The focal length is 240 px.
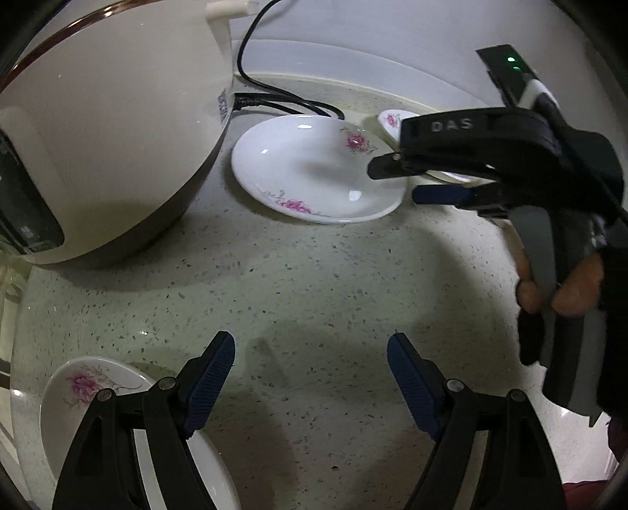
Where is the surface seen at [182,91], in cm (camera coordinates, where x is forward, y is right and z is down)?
(7.5, -5.8, -7.9)

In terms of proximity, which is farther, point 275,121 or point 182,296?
point 275,121

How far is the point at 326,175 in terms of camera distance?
0.648ft

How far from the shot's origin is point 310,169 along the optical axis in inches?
7.80

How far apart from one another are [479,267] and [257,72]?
33.4cm

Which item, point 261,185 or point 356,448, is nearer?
point 356,448

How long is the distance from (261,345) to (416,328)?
0.10m

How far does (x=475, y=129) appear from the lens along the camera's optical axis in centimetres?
7.5

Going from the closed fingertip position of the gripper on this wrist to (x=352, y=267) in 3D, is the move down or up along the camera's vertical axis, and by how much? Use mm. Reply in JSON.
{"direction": "up", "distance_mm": 35}

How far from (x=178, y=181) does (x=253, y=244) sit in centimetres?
6.5

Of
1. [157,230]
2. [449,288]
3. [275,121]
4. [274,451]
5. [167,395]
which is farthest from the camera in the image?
[275,121]

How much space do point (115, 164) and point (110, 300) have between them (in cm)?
9.8

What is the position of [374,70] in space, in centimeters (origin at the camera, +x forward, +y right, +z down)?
(22.3, 7.9, -25.1)

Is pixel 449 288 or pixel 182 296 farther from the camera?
pixel 449 288

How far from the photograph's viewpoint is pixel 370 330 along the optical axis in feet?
0.46

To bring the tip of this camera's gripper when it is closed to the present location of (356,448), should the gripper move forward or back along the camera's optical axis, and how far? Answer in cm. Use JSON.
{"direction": "back", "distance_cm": 2.5}

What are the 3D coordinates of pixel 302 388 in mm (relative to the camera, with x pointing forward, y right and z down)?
(119, -5, 65)

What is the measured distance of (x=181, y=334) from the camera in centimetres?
12.0

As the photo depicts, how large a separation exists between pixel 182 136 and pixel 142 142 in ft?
0.08

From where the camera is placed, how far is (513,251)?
8.07 inches

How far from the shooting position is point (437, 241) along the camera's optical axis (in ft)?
0.60

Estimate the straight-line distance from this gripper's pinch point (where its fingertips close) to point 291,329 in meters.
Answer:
0.01

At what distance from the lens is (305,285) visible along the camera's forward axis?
0.15 meters

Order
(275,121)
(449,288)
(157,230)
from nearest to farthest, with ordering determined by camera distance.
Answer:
(157,230) → (449,288) → (275,121)

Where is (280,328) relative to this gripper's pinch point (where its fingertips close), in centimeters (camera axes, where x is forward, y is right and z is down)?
(0.2, -1.7, 0.0)

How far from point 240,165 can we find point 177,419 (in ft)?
0.56

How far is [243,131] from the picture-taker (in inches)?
8.47
